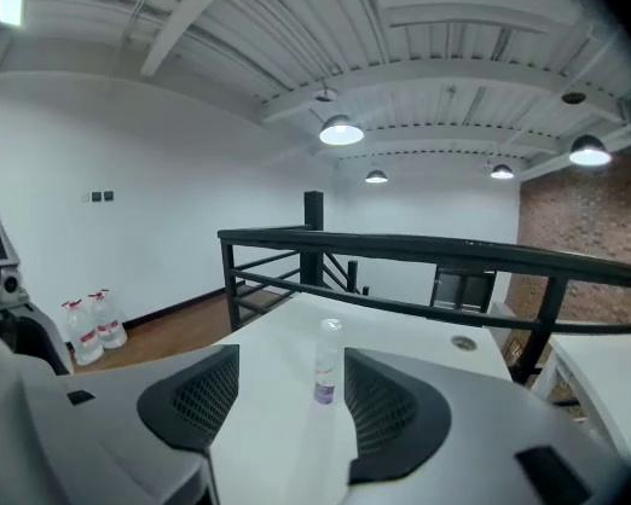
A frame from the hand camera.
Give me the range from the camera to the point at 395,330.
1.4 ft
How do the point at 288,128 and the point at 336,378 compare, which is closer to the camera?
the point at 336,378
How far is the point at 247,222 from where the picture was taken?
8.8 ft
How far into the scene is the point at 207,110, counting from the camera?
5.8 ft
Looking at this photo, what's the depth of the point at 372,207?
17.6 ft
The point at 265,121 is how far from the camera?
8.4 ft
